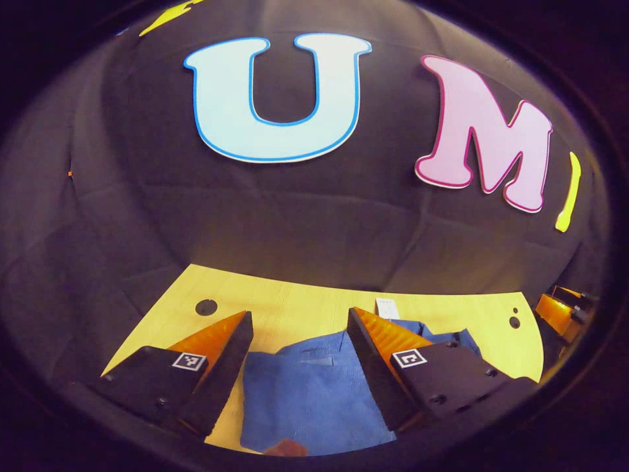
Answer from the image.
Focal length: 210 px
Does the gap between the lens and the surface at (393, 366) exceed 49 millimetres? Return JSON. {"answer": true}
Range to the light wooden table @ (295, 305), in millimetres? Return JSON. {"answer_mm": 472}
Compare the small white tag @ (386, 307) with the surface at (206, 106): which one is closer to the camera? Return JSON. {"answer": "surface at (206, 106)"}
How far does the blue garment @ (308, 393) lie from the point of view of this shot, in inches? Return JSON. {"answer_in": 10.1}
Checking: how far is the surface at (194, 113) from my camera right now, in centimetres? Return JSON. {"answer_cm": 26.3}
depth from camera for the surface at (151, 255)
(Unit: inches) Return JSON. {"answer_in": 20.8}
